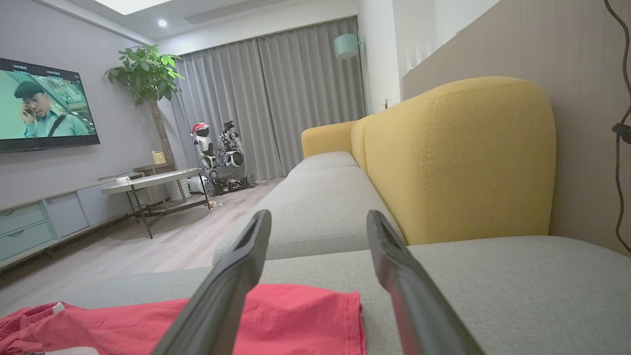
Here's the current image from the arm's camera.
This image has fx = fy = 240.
yellow backrest in frame = 1
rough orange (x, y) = no rough orange in this image
garment in frame = 1
low table pixel = x=148, y=179
